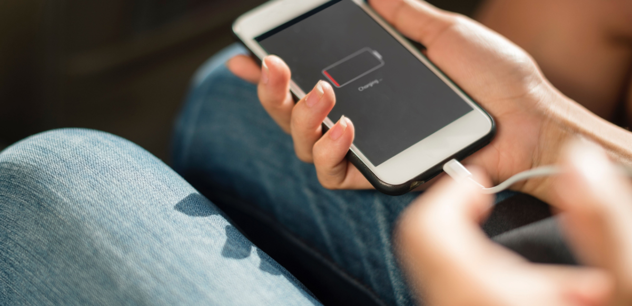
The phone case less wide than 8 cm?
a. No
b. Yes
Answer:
b
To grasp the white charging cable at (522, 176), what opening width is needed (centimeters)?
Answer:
0.3 cm
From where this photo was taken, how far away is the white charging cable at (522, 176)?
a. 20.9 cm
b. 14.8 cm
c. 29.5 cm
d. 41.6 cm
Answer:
a
